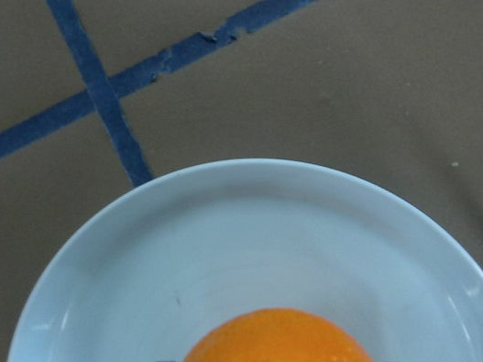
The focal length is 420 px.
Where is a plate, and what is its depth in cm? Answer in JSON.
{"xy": [214, 242], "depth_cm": 16.6}
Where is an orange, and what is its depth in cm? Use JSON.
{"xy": [266, 338], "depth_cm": 13.5}
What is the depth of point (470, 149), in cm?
16.0
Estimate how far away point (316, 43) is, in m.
0.166
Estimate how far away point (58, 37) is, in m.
0.176
